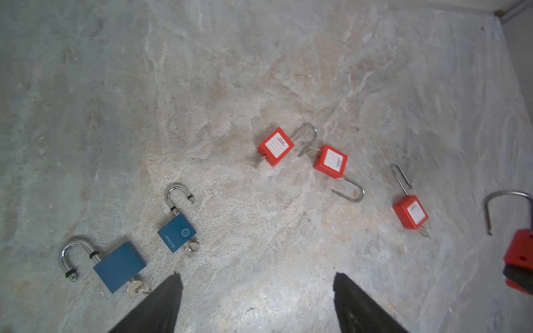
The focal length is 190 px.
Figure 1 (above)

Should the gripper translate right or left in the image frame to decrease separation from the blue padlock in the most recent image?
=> left
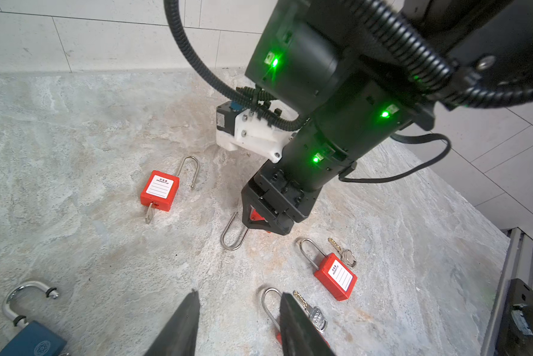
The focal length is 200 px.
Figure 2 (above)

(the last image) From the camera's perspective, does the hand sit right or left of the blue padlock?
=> right
